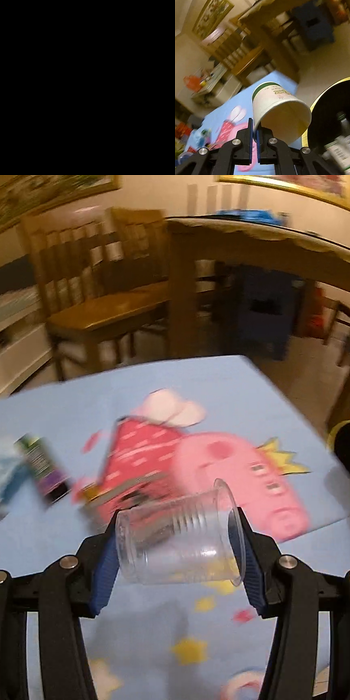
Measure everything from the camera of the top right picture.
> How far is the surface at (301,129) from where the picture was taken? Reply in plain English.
The camera is separated from the surface at (301,129) by 4.9 inches.
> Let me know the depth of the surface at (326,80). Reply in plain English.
From the lens, the surface at (326,80) is about 32.5 inches away.
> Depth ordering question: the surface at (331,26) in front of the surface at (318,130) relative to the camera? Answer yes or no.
no
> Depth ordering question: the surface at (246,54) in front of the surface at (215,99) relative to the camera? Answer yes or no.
yes
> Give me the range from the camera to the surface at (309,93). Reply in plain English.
The depth at the surface at (309,93) is 34.2 inches.
